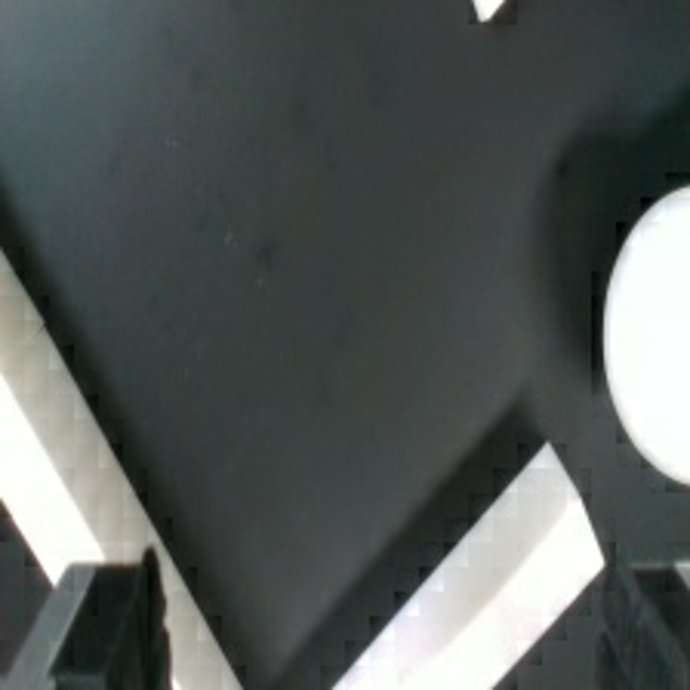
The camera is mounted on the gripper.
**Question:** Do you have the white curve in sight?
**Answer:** yes

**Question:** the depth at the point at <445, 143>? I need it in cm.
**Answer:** 19.1

